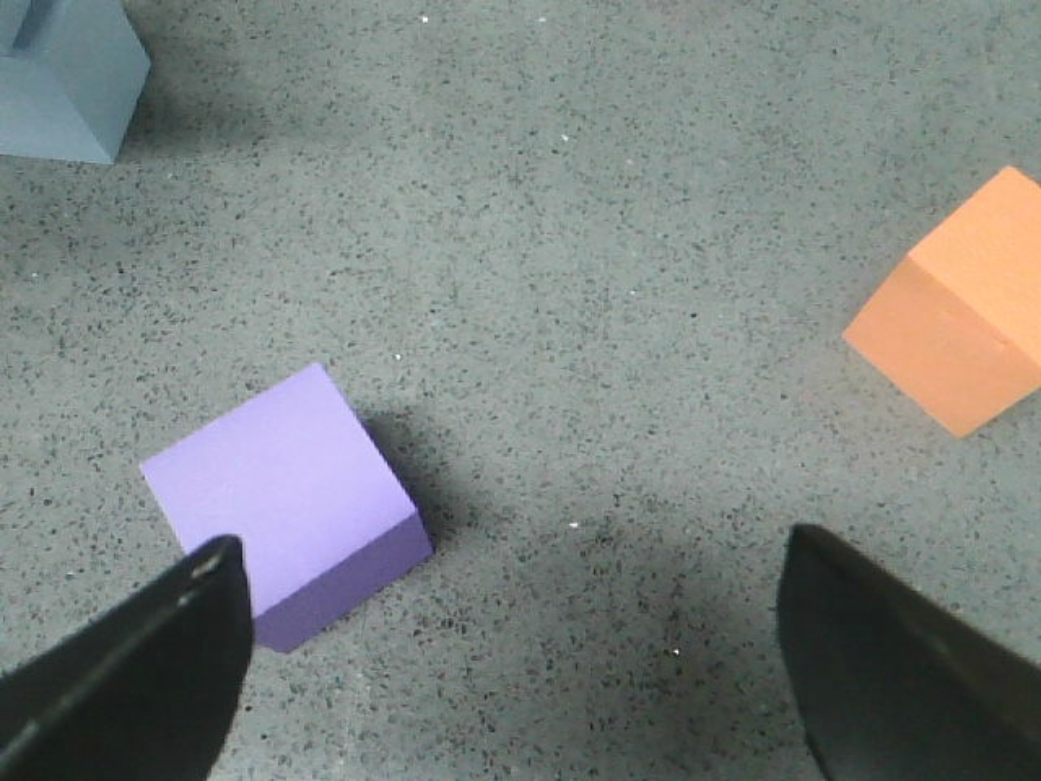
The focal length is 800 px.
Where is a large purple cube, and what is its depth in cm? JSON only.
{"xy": [283, 472], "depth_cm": 24.0}
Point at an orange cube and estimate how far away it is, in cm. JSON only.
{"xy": [949, 326], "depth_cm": 27.9}
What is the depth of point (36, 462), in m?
0.300
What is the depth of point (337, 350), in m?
0.321
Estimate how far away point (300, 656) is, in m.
0.274
